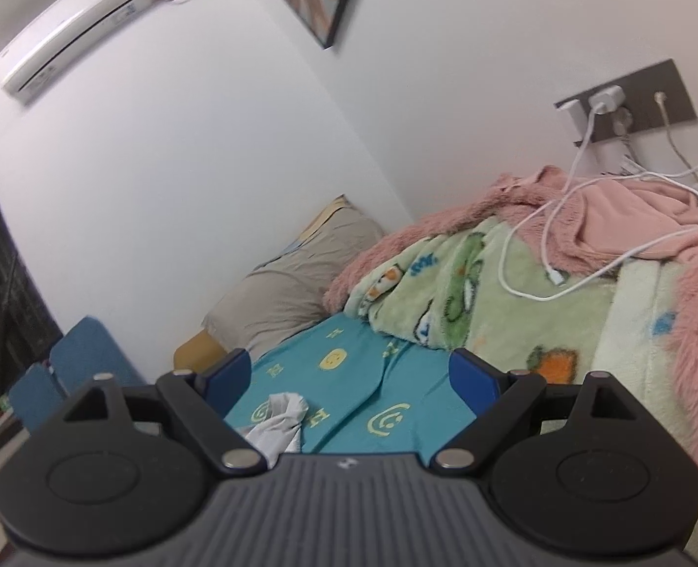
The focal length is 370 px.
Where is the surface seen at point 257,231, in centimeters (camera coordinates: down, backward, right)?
(-19.4, -134.6, -34.5)

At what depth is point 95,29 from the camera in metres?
1.019

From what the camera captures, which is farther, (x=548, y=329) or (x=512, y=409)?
(x=548, y=329)

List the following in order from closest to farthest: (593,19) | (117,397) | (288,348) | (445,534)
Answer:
(445,534), (117,397), (593,19), (288,348)

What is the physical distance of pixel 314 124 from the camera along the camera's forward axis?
134.5 centimetres

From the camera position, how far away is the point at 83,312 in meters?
1.249

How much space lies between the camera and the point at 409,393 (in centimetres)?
56.1

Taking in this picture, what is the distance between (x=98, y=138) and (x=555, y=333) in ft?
5.409

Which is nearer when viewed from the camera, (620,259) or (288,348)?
(620,259)

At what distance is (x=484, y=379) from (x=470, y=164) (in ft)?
2.800

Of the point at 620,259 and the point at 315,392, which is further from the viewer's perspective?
the point at 315,392

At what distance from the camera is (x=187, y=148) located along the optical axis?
126.5 centimetres

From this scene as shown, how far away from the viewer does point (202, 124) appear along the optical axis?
1.264 m

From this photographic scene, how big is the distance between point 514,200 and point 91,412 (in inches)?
20.72

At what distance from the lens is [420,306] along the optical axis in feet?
2.163

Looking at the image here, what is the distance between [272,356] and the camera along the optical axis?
1055 millimetres

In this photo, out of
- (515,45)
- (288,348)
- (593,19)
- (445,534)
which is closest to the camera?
(445,534)

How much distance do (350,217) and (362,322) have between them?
48.0 cm

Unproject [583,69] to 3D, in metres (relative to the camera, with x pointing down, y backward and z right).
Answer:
(-0.310, -0.387, 0.347)

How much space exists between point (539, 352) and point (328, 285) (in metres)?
0.953

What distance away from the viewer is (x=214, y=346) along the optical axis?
121.9cm

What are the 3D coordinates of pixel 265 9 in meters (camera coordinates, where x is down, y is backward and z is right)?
(-1.181, -1.230, -0.366)

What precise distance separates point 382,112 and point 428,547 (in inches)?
46.87
